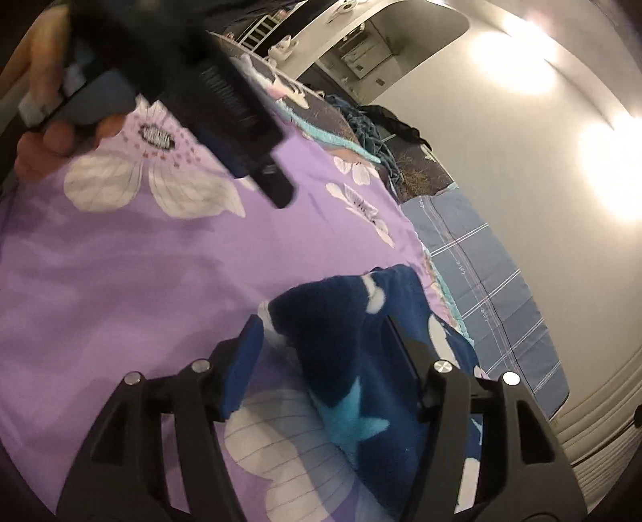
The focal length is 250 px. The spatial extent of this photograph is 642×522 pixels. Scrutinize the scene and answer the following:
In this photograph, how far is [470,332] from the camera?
0.877 metres

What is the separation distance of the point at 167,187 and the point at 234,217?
0.057 meters

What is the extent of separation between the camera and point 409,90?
4.860 feet

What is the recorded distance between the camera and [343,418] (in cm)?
10.6

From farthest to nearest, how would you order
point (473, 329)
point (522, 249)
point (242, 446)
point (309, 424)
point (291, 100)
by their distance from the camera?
point (522, 249) → point (473, 329) → point (291, 100) → point (309, 424) → point (242, 446)

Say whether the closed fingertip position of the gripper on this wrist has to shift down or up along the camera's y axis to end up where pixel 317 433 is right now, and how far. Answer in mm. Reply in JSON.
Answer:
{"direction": "down", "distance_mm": 61}

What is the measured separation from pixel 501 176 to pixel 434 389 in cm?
156.2

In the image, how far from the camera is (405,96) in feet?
4.912

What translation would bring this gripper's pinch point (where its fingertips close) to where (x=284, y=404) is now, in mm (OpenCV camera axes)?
(-20, 42, -19)

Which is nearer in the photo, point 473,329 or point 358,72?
point 473,329

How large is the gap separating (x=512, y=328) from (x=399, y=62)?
361.9 centimetres

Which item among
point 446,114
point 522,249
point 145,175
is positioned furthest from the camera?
point 446,114

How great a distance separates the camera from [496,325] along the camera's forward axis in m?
0.887

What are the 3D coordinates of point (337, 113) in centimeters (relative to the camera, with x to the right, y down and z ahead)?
(6.3, -56.5, 87.1)

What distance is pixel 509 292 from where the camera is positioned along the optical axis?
3.065 ft

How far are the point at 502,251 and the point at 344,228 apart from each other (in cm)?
112.7

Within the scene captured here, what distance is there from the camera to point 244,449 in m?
0.079

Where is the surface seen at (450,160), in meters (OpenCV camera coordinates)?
(0.794, -0.584, 1.294)

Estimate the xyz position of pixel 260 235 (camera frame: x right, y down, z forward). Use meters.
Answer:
(-0.048, -0.014, 0.187)

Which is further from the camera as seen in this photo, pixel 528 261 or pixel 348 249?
pixel 528 261

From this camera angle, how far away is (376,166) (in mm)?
796

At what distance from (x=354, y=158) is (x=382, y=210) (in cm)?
18.1

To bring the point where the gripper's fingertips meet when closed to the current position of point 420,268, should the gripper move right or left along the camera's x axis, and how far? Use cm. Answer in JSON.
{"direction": "right", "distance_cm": 33.5}

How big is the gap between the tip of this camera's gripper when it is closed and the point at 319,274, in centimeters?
8.8

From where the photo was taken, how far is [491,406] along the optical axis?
0.056 metres

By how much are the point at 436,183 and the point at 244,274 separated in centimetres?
130.7

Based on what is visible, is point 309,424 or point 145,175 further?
point 145,175
